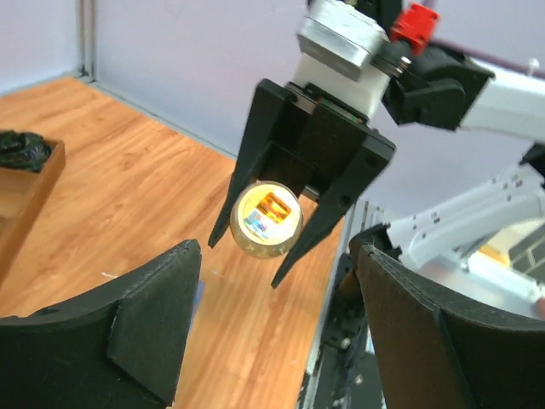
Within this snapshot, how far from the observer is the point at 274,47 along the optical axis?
678mm

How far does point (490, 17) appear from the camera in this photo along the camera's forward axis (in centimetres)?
54.1

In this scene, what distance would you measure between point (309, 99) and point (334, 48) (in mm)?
53

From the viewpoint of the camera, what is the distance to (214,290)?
1.611ft

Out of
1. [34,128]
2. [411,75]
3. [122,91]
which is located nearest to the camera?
[411,75]

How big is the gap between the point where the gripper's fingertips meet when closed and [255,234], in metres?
0.046

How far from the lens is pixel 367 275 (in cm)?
13.2

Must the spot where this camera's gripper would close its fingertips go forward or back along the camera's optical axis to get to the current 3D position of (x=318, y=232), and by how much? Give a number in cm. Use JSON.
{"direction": "forward", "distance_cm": 8.6}

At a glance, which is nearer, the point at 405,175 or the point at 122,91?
the point at 405,175

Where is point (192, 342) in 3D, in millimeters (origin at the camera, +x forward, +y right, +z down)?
(426, -110, 173)

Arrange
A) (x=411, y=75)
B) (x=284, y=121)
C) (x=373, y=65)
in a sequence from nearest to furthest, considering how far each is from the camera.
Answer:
(x=373, y=65) → (x=284, y=121) → (x=411, y=75)

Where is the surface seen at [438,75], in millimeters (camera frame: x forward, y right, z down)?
(270, 132, -108)

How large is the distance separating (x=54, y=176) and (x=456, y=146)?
29.20 inches

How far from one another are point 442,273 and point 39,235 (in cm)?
74.3

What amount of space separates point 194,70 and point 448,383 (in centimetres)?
80.5

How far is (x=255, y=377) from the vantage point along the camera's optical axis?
16.62 inches

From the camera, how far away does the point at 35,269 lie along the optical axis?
0.421m

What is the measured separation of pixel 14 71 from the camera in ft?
2.177

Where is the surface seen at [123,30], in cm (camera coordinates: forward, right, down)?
(75.4, -35.5, -40.6)

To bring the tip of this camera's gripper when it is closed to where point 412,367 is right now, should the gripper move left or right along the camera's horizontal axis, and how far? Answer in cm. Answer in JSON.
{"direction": "right", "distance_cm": 3.6}

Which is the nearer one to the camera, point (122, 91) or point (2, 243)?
point (2, 243)

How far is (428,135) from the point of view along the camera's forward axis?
2.245ft

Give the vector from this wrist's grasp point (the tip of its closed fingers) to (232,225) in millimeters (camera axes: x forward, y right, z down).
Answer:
(54, -27, -8)

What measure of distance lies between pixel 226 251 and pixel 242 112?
1.223ft

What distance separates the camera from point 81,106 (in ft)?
2.265

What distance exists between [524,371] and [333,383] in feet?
1.498

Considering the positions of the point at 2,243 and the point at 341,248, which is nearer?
the point at 2,243
